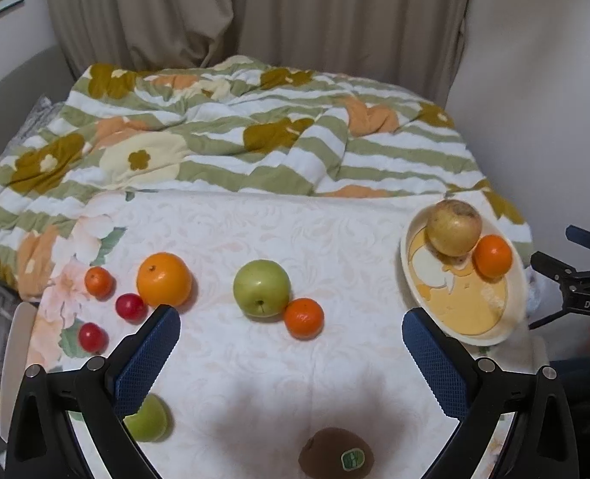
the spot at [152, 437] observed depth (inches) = 6.0
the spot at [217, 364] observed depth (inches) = 8.8
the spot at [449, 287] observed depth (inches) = 10.9
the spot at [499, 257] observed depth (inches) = 10.1
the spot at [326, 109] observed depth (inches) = 31.0
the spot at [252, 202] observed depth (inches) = 13.4
